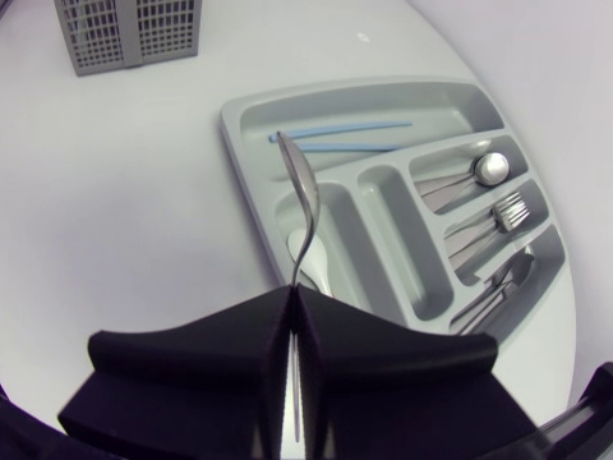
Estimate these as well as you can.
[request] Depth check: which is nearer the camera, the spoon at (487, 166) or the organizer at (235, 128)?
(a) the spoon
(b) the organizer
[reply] (b) the organizer
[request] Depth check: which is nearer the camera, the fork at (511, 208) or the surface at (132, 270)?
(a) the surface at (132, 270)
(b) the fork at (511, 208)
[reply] (a) the surface at (132, 270)
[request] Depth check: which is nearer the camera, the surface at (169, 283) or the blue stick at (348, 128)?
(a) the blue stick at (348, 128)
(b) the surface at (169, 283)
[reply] (b) the surface at (169, 283)
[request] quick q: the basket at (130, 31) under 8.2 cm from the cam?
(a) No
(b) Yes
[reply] (a) No
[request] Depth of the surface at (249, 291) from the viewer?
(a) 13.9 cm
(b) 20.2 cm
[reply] (b) 20.2 cm
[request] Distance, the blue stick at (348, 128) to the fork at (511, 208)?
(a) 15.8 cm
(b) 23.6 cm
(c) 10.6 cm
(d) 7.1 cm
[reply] (b) 23.6 cm
